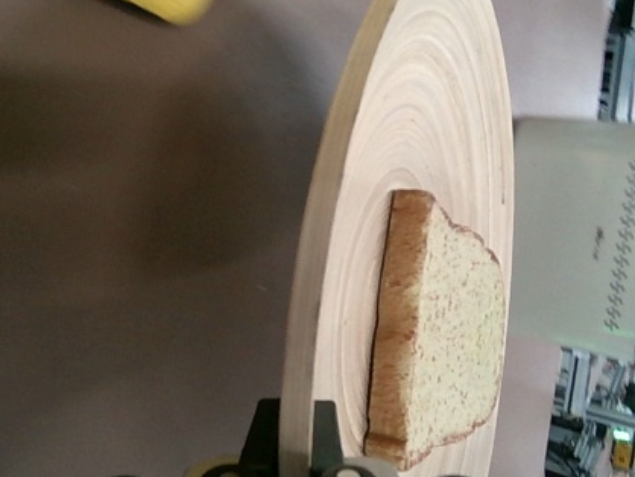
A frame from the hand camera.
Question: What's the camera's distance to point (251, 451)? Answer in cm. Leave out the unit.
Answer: 13.3

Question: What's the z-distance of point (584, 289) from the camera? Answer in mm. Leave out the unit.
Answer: 586

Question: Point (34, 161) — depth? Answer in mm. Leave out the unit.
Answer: 197

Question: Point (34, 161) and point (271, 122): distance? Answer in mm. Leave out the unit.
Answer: 130

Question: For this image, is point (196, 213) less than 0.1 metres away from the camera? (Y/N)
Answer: N

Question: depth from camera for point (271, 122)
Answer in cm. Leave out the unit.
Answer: 30.1

